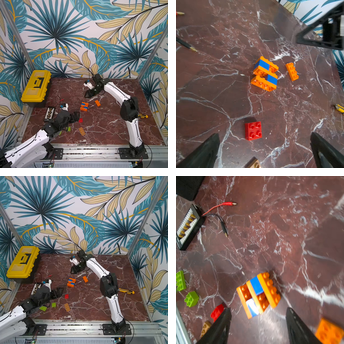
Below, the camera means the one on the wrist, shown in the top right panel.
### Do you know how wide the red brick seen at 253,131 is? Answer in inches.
1.4 inches.

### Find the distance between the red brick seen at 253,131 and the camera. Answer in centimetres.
20.2 centimetres.

